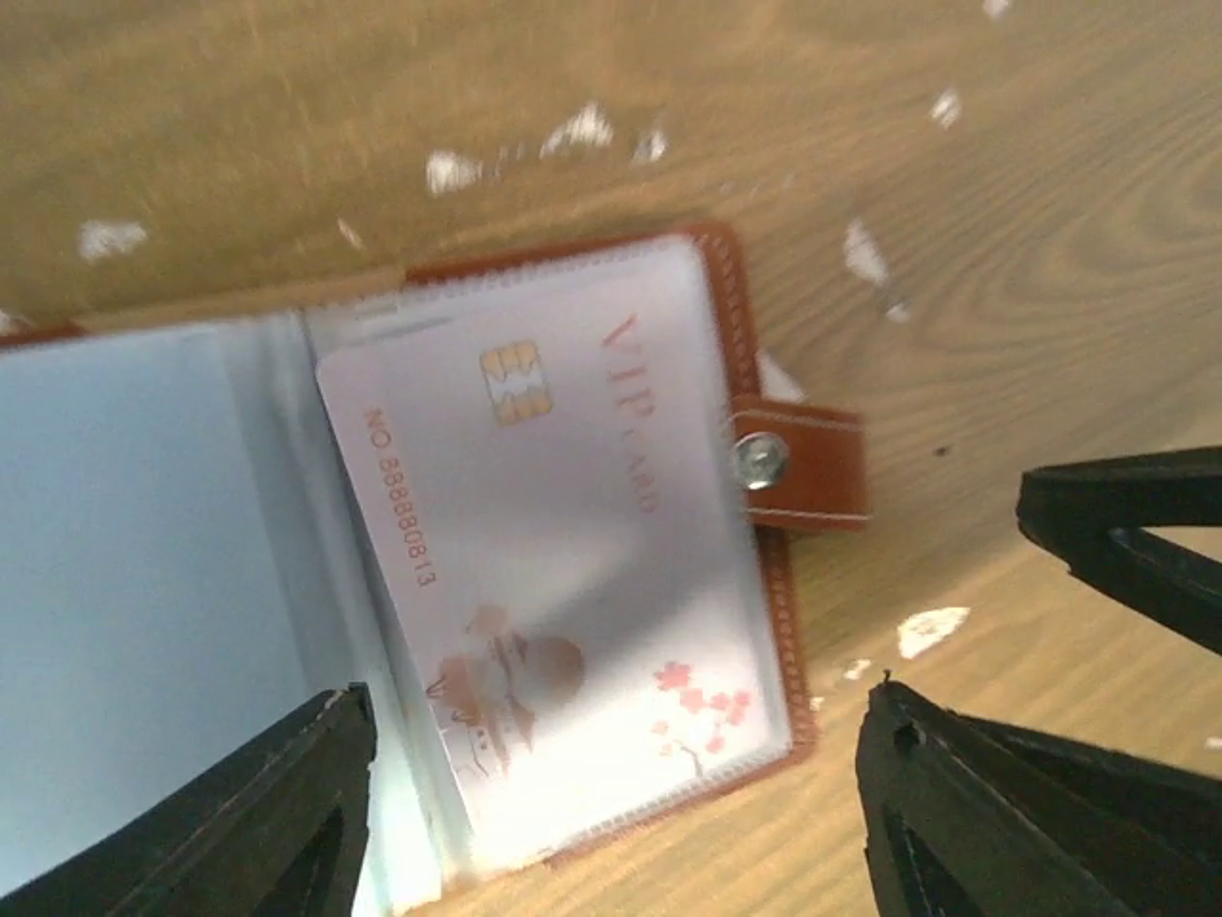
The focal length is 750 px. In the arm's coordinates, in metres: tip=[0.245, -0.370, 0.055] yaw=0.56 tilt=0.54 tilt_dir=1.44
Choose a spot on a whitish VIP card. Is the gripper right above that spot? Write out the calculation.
Whitish VIP card: at (531, 440)
Going straight down, the gripper lands at: (553, 673)
Offset right in the image ≈ -0.004 m
Offset up in the image ≈ 0.038 m
Image right, in the arm's axes = (cos(yaw), sin(yaw)) = (cos(0.56), sin(0.56)) = (0.847, 0.531)
Image up, in the arm's axes = (-sin(yaw), cos(yaw)) = (-0.531, 0.847)
Move = offset right × image right + offset up × image up = -0.004 × (0.847, 0.531) + 0.038 × (-0.531, 0.847) = (-0.024, 0.030) m
Target = tip + move = (0.245, -0.370) + (-0.024, 0.030) = (0.221, -0.340) m
Length of the move = √((-0.024)² + 0.030²) = 0.038 m
Lined up (within 0.02 m)? 0.038 ≥ 0.02, so no
